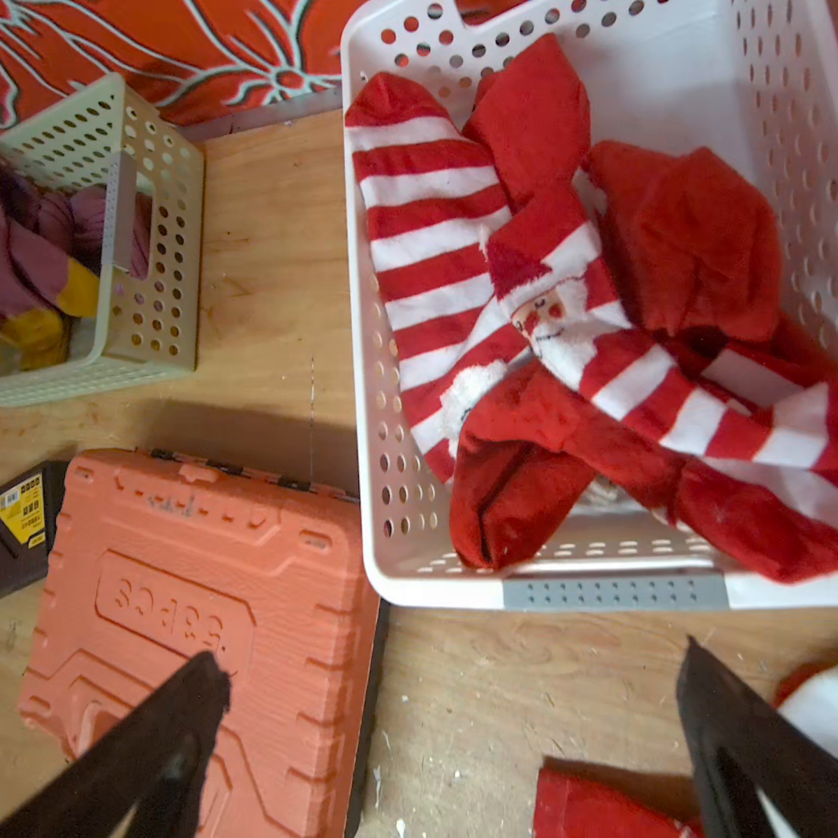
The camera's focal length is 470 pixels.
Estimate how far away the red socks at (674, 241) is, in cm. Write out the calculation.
Physical size: about 6.4 cm
Endpoints: (605, 241), (779, 241)
Apparent size = 779 - 605 = 174 px
Distance = focal length * physical size / apparent size = 470 * 6.4 / 174 = 17.3 cm
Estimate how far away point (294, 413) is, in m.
0.349
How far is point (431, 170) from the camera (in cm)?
25.1
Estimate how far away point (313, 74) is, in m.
0.392
